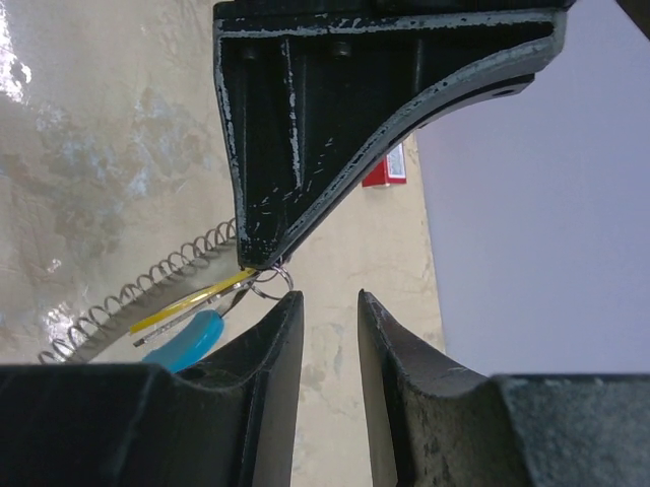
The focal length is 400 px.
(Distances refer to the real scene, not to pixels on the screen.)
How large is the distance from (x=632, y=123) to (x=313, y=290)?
437 mm

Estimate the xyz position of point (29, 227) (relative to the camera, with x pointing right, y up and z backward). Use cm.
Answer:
(-22.7, 1.6, -29.6)

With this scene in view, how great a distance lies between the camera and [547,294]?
0.579 m

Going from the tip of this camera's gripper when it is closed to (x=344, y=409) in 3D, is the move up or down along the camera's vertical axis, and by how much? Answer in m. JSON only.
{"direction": "down", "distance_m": 0.193}

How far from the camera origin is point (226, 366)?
0.079m

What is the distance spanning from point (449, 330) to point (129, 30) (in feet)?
2.035

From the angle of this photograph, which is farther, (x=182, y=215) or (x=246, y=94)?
(x=182, y=215)

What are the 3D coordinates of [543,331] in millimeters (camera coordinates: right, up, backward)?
(315, -122, -592)

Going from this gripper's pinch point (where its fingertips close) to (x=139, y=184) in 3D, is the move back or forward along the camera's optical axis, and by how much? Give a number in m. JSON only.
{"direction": "forward", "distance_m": 0.204}

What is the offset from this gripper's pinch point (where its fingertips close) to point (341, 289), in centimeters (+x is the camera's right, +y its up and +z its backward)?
(1.3, -3.5, -38.1)

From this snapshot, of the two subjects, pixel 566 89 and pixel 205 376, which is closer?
pixel 205 376

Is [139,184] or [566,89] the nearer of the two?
[139,184]

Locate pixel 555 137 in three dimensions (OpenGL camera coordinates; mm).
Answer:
(300, 152, -535)

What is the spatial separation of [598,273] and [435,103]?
0.527 m

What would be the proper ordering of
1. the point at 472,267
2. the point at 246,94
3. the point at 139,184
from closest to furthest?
the point at 246,94 → the point at 139,184 → the point at 472,267

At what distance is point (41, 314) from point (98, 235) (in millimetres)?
72

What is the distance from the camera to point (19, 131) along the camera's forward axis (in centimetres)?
29.4

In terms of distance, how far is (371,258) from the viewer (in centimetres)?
57.5

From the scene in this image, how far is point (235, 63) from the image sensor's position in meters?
0.128

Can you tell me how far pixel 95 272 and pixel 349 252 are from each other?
0.308 meters

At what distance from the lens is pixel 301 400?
0.474m

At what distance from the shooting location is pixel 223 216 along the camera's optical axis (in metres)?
0.412

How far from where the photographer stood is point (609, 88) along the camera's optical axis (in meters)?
0.485

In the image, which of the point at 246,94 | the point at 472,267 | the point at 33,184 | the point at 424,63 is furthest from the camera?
the point at 472,267

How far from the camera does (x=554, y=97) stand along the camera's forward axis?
0.528 meters

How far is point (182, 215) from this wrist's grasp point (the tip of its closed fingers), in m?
0.276

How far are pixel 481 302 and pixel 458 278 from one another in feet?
0.177
